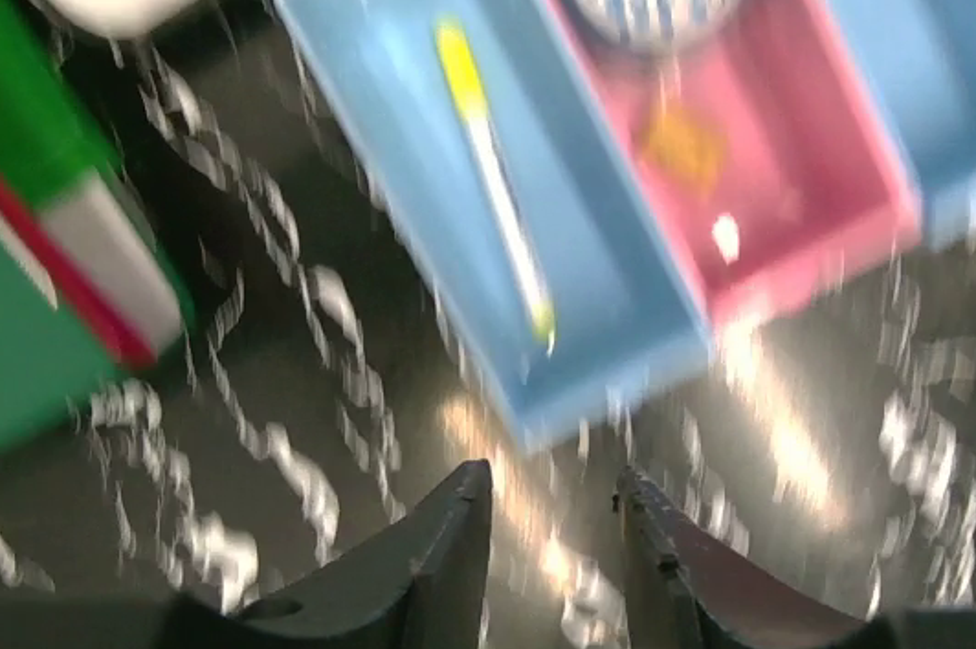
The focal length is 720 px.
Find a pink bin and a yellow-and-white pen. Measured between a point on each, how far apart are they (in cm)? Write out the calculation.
Pink bin: at (800, 176), depth ≈ 29.0 cm
Yellow-and-white pen: at (494, 176), depth ≈ 29.1 cm
Offset across the image ≈ 12.5 cm
Depth offset = 29.1 - 29.0 = 0.1 cm
Total distance = √(offset across the image² + depth offset²) = √(12.5² + 0.1²) = 12.5 cm
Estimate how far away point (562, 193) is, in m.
0.296
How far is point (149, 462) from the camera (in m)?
0.319
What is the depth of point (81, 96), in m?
0.290
